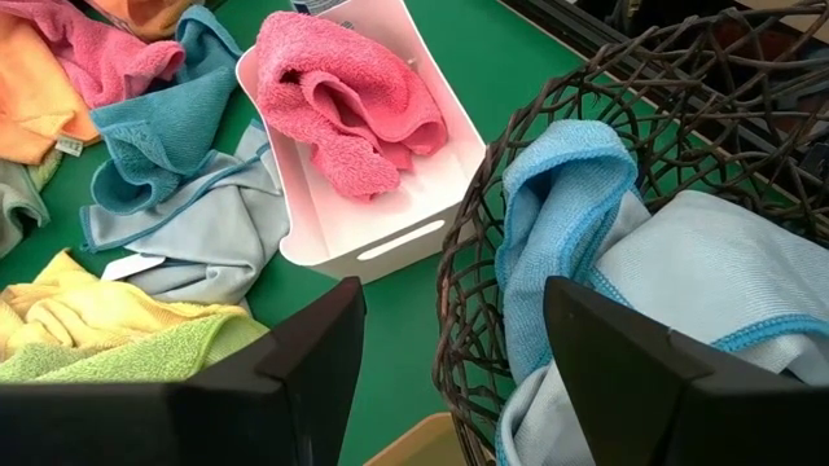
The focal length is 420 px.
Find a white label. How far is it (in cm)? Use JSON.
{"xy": [136, 263], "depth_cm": 34.8}
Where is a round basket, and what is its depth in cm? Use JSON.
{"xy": [709, 101], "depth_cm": 24.8}
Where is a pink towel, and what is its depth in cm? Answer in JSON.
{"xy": [343, 97], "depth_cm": 29.9}
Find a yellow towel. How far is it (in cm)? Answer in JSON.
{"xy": [73, 311], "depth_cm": 31.9}
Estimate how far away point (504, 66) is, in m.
0.37
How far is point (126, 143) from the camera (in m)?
0.35
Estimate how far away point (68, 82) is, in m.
0.43
